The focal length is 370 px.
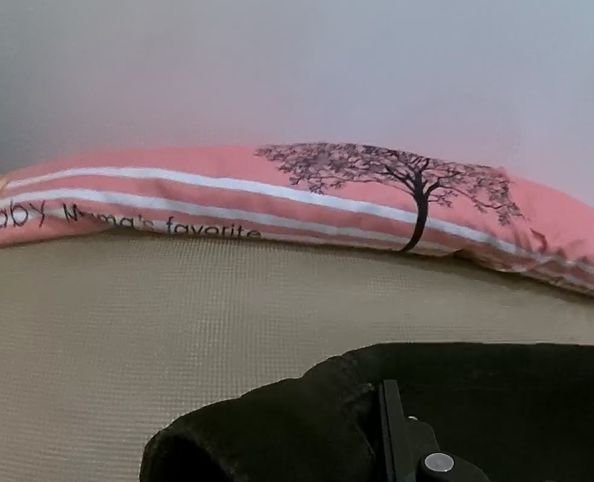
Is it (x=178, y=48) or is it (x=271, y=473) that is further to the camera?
(x=178, y=48)

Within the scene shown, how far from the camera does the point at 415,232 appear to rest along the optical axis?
0.297 meters

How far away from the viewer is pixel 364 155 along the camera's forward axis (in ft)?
1.090

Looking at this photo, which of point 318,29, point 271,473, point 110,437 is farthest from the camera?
point 318,29

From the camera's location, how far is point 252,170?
289 millimetres

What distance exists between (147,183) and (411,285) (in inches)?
9.27

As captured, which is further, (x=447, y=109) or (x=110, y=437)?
(x=447, y=109)

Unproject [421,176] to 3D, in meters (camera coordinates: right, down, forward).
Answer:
(0.107, -0.059, 0.312)

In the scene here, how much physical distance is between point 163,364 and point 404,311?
0.189 metres

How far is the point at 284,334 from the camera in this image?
251 millimetres

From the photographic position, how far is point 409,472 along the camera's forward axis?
0.069 meters

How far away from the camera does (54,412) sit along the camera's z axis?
176 mm

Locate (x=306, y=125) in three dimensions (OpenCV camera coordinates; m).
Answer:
(0.008, -0.145, 0.449)

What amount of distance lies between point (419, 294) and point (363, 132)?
0.777 ft

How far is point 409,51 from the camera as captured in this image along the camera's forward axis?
38.2 cm

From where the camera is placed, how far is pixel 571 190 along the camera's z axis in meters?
0.467

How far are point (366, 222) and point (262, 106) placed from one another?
0.233 meters
